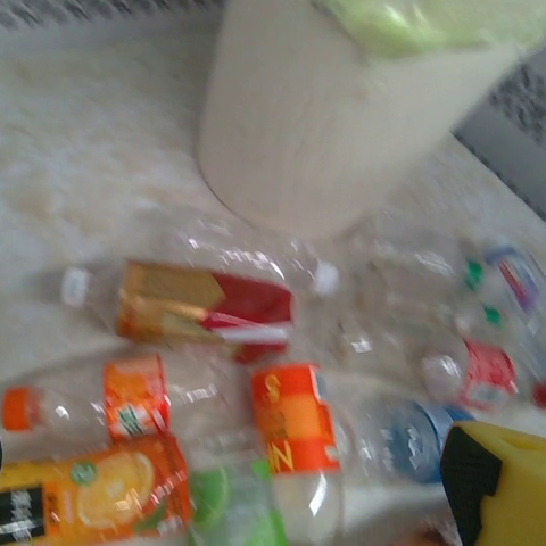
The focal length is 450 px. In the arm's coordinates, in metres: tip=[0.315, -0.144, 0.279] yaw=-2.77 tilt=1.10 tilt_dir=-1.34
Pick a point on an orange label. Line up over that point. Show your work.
Orange label: pixel (290, 408)
Going straight down, the gripper lands at: (122, 538)
Gap right in the picture ≈ 0.107 m
Gap up in the picture ≈ 0.086 m
Picture right, in the arm's axes = (cos(yaw), sin(yaw)) = (cos(-2.77), sin(-2.77)) = (-0.932, -0.363)
Picture up, in the arm's axes = (-sin(yaw), cos(yaw)) = (0.363, -0.932)
Move = gap right × picture right + gap up × picture up = 0.107 × (-0.932, -0.363) + 0.086 × (0.363, -0.932) = (-0.069, -0.119) m
Target = tip + move = (0.315, -0.144) + (-0.069, -0.119) = (0.246, -0.263) m
Length of the move = √((-0.069)² + (-0.119)²) = 0.138 m
Lined up before moving (within 0.02 m)? 0.138 ≥ 0.02, so no
